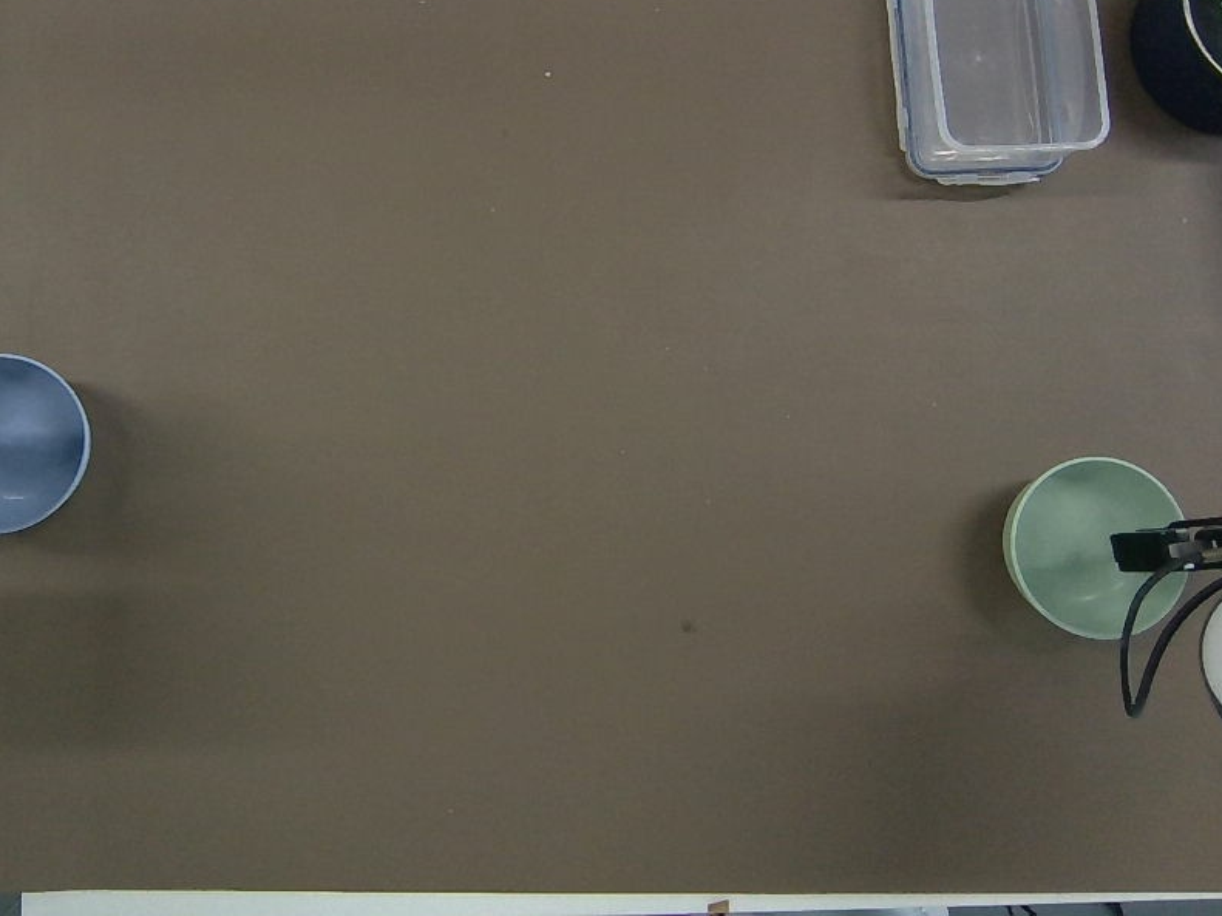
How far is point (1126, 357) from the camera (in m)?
0.852
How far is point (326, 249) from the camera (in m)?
0.873
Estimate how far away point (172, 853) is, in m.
0.815
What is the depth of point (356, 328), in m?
0.863
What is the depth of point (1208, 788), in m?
0.815
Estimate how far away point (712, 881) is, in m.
0.812
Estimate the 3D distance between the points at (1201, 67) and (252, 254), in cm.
76.1
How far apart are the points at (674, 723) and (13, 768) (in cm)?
51.2
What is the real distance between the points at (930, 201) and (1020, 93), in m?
0.120
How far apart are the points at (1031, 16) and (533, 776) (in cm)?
74.0
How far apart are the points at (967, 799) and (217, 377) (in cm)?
67.4
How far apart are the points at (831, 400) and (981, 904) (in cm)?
40.2
